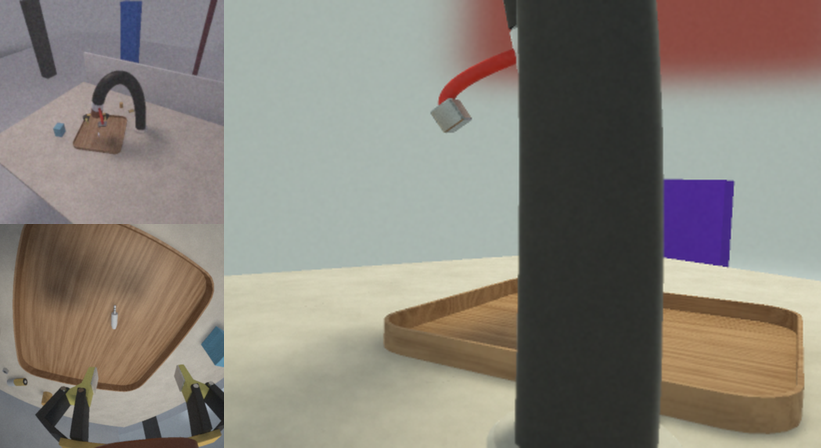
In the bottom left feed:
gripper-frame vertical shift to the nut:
down by 4.6 inches
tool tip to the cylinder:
13.2 inches
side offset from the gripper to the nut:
left by 12.2 inches
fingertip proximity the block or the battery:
the block
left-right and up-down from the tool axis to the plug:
left by 1.1 inches and up by 0.8 inches
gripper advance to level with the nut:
3.3 inches
